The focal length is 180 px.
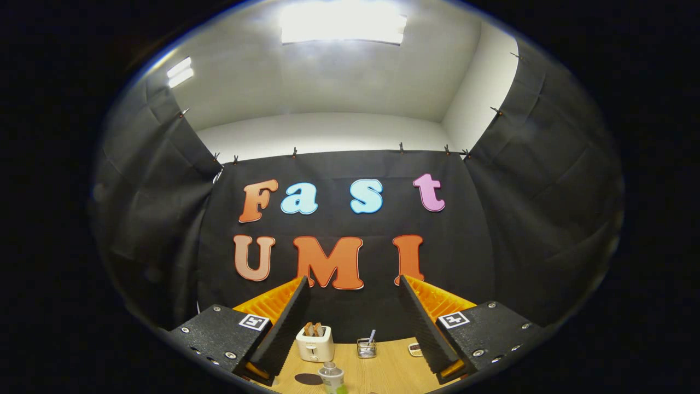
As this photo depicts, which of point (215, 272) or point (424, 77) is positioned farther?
point (424, 77)

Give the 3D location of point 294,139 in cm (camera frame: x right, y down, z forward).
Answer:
(-76.6, -94.8, 206.6)

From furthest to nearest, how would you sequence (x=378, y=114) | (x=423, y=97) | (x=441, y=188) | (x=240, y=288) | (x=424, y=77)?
(x=378, y=114)
(x=423, y=97)
(x=424, y=77)
(x=441, y=188)
(x=240, y=288)

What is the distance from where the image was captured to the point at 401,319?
0.65 m

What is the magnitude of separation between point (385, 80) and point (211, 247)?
2.73 meters

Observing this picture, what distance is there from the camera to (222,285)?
73.3cm

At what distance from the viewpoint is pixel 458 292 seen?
2.276 ft

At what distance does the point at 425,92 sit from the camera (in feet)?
6.30

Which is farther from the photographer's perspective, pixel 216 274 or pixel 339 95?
pixel 339 95

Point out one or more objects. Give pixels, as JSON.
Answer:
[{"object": "small clear bottle", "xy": [332, 378]}, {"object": "white toaster", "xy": [315, 343]}, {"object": "small dish", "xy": [415, 349]}, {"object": "small wire basket", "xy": [366, 347]}, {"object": "wooden table", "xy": [383, 372]}, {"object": "dark round coaster", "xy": [308, 378]}]

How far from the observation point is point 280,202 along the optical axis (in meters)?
1.00

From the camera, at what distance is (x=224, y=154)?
6.306ft

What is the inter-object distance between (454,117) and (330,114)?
1.84 metres

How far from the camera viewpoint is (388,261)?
31.17 inches

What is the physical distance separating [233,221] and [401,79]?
2.58m

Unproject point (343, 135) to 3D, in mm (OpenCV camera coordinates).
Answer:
(-145, -1004, 2136)

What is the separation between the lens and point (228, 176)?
1151 millimetres

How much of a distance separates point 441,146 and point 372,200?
186.2 centimetres
